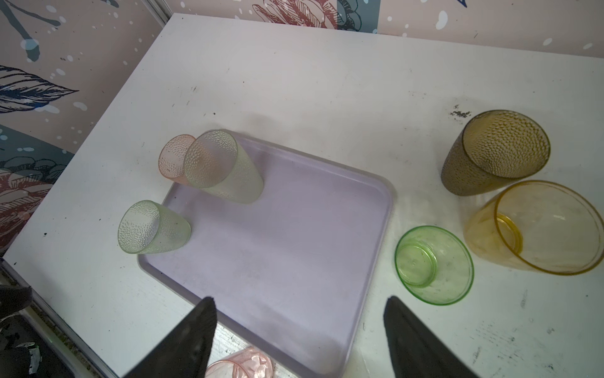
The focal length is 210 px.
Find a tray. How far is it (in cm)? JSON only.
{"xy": [282, 256], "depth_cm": 32.8}
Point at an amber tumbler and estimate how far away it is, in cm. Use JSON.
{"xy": [500, 150], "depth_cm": 26.6}
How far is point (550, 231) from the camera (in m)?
0.227
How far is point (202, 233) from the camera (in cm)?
37.1
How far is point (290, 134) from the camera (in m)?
0.399
